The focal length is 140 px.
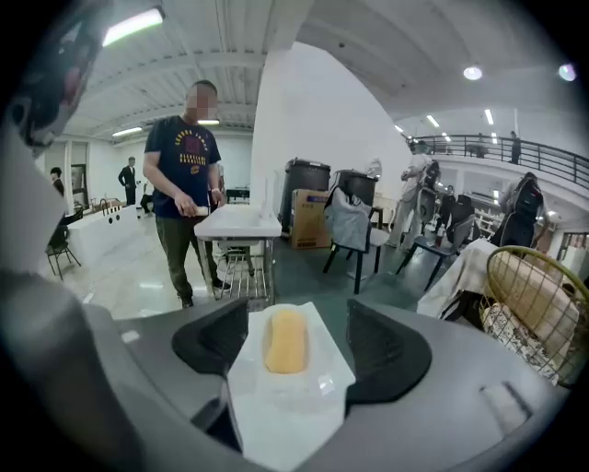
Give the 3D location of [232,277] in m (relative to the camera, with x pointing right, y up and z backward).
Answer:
(-0.619, -0.426, -1.202)

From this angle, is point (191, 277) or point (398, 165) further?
point (398, 165)

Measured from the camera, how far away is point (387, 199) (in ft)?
8.780

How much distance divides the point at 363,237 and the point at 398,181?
3324mm

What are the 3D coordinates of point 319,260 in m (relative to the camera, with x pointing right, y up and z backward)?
(0.231, -0.305, -1.449)

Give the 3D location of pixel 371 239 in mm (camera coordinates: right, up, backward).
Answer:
(520, -53, -920)

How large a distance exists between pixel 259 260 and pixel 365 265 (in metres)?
1.206

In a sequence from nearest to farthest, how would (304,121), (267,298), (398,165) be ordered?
(267,298)
(304,121)
(398,165)

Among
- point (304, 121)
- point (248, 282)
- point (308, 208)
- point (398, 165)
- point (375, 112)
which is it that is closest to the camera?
point (248, 282)

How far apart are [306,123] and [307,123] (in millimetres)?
25

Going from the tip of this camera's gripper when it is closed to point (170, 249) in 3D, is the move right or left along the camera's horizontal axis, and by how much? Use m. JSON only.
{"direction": "left", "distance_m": 0.858}

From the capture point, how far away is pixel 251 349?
195mm

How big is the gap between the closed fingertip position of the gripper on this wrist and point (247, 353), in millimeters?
196

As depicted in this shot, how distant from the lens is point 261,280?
1232 mm

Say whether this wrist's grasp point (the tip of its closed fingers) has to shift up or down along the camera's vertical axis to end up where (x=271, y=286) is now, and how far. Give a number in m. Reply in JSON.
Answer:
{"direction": "down", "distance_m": 0.309}

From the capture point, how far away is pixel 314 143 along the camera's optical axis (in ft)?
6.458

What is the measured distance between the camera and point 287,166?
1638mm

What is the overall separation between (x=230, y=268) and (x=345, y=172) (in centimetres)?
200.5

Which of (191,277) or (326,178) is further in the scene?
(326,178)

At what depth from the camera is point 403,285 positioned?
44.09 inches

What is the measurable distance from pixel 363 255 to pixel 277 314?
1707 millimetres

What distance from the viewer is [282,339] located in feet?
0.572

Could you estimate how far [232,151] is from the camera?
369.3cm

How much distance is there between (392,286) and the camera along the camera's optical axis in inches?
43.64

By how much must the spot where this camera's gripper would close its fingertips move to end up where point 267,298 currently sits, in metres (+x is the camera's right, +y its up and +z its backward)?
(-0.235, -0.469, -0.909)

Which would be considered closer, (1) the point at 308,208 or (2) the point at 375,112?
(1) the point at 308,208

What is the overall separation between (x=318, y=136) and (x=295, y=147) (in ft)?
1.508
